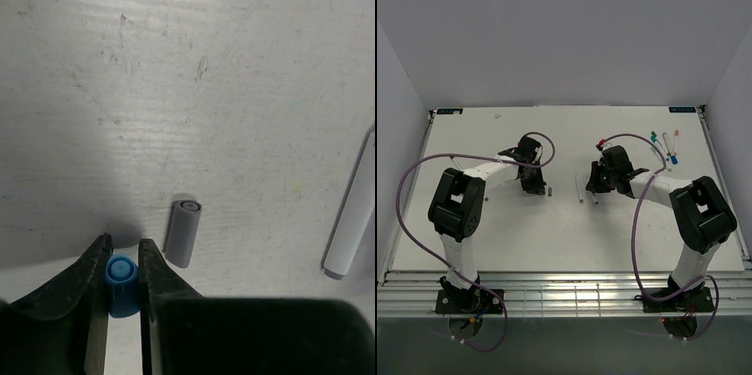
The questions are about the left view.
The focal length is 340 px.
Is the pointing axis of your fingers within 5 cm of the uncapped white marker pen at 368,205? nope
Hey, is the hand aimed at the short grey pen cap at 183,232 to within about 1 cm? nope
How far ahead along the tool axis is the uncapped white marker pen at 368,205 from the TCP? I need it in cm. A rough figure will do. 3
What's the camera's distance to the short grey pen cap at 183,232? I need it in cm. A rough figure will do. 15
